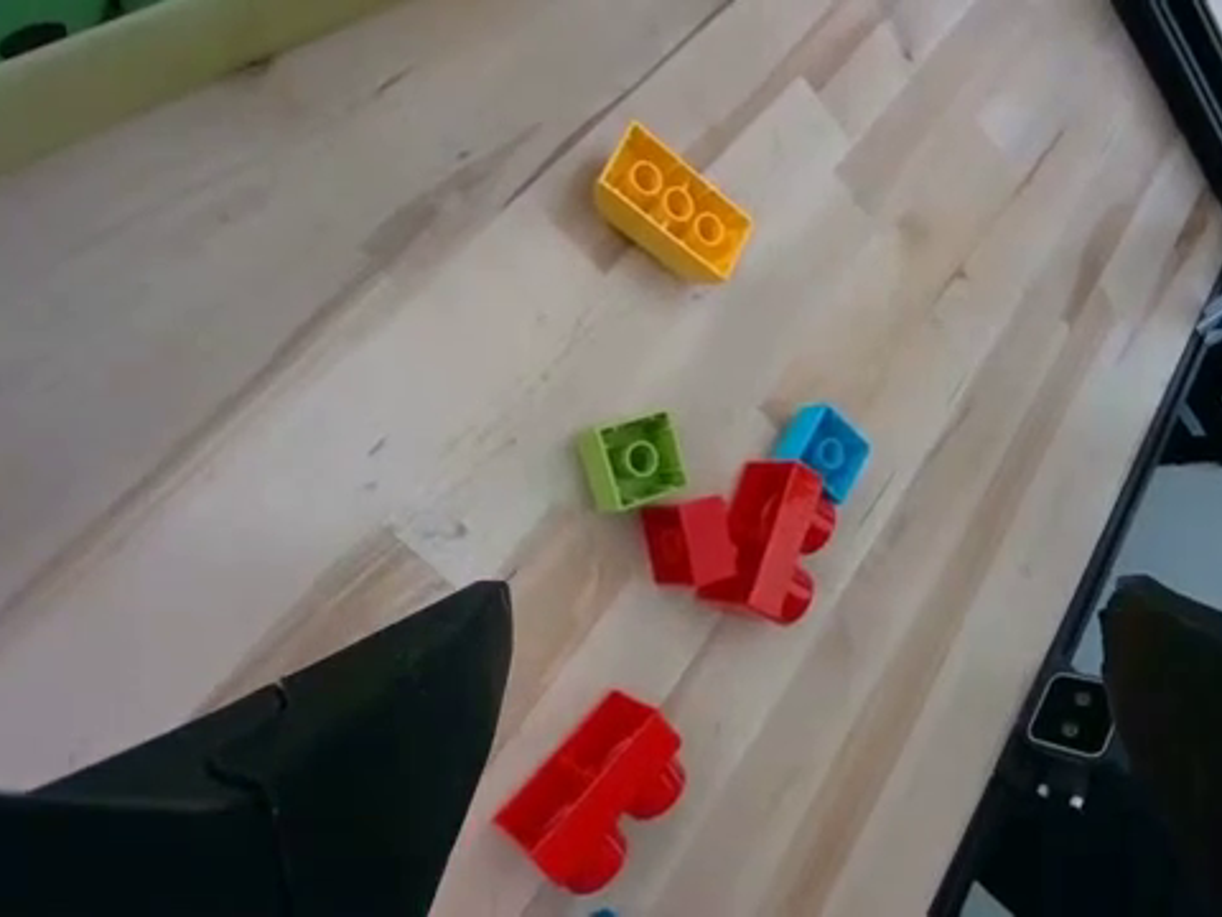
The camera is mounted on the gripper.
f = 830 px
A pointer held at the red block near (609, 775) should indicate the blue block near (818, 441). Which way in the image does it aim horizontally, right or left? right
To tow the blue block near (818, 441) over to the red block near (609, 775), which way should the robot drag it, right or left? left
